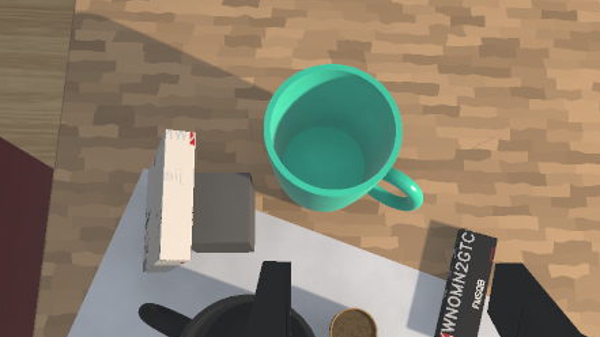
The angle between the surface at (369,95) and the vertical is 2 deg.
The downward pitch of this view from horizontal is 75 deg.
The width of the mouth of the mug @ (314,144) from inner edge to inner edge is 7.8 cm.
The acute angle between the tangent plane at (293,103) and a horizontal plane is 86 deg.
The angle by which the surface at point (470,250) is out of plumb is 90 deg.
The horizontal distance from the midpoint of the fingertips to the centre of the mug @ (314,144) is 10.3 cm.
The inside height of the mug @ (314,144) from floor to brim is 8.9 cm.
